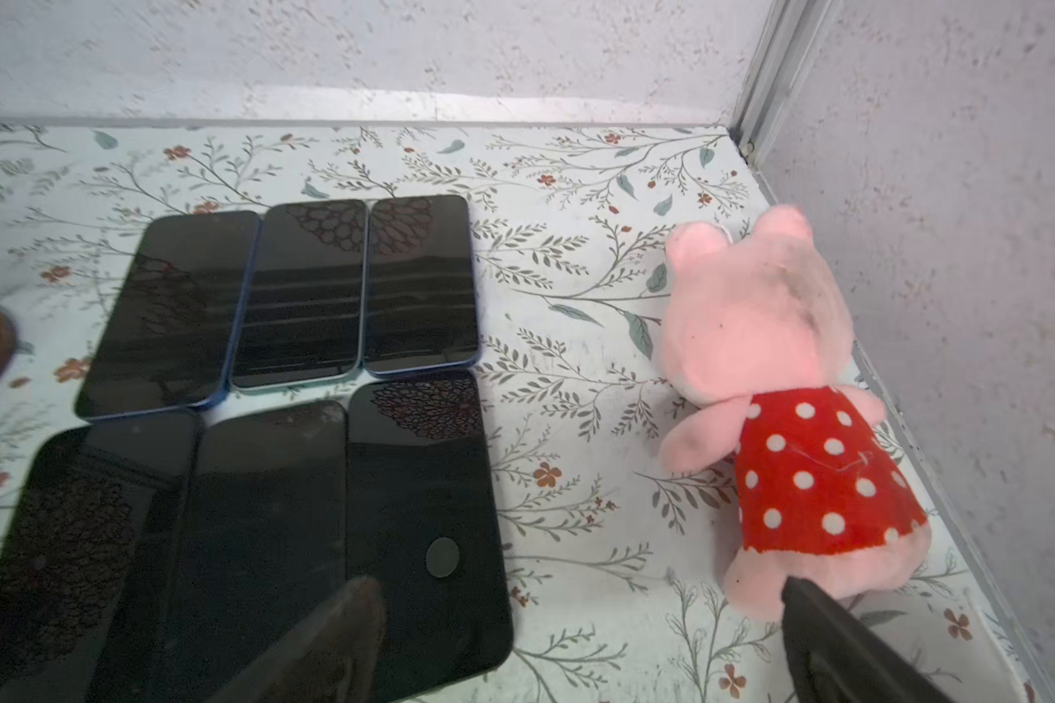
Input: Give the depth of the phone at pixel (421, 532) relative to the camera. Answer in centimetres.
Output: 21.2
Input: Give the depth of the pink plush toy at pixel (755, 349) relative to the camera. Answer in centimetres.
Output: 20.6
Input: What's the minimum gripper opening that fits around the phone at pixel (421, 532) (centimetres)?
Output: 7.4
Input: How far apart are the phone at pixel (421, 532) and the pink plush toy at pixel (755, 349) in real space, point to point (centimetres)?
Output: 18.7
